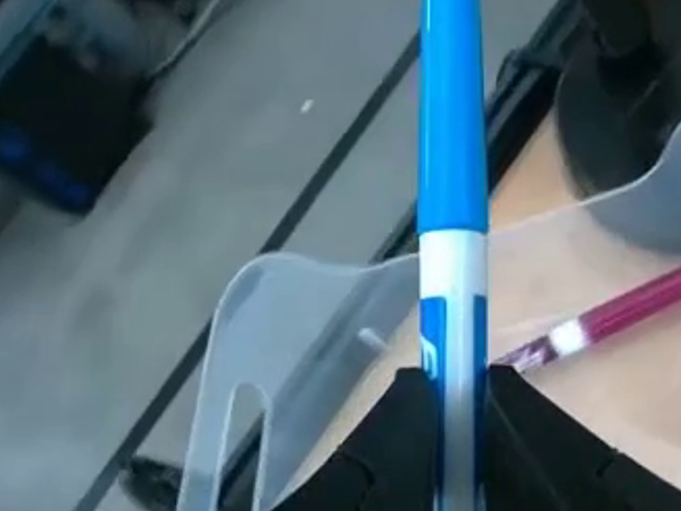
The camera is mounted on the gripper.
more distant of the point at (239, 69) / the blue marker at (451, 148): the point at (239, 69)
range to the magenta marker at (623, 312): 0.2 m
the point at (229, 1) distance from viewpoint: 2.8 m
